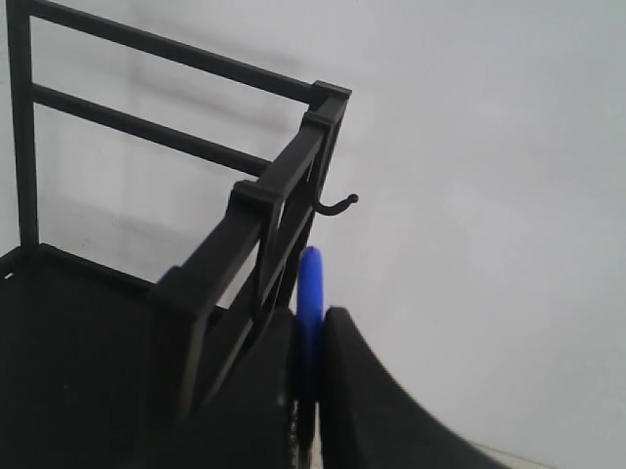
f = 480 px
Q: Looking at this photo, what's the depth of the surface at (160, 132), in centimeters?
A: 34 centimeters or so.
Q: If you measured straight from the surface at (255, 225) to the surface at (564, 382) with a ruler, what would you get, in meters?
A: Close to 0.50 meters.
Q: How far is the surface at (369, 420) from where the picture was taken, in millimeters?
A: About 70 millimeters.
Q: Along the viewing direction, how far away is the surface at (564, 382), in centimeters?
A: Around 51 centimeters.
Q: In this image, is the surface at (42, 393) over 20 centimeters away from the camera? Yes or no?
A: Yes.
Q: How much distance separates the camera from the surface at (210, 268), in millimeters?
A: Roughly 118 millimeters.
